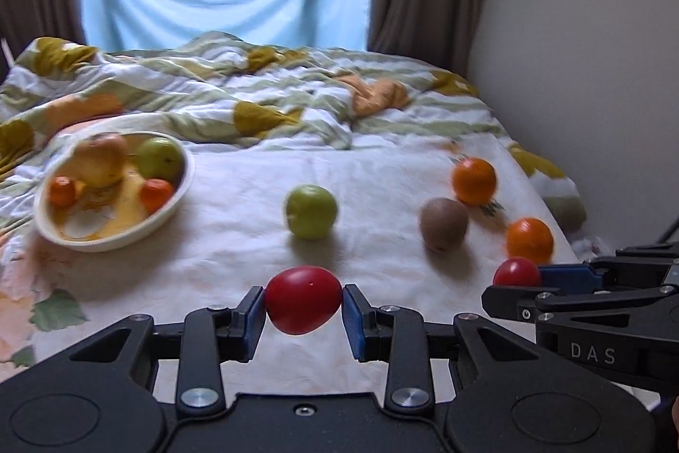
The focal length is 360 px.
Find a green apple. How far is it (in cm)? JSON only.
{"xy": [311, 211], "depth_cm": 32.4}
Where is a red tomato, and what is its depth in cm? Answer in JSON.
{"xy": [304, 300], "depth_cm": 13.5}
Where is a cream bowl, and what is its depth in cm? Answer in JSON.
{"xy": [114, 241], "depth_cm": 29.0}
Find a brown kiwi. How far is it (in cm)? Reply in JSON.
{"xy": [444, 223], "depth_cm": 32.4}
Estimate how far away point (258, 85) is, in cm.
102.1
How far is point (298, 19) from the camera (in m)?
1.401
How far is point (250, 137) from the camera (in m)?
0.792
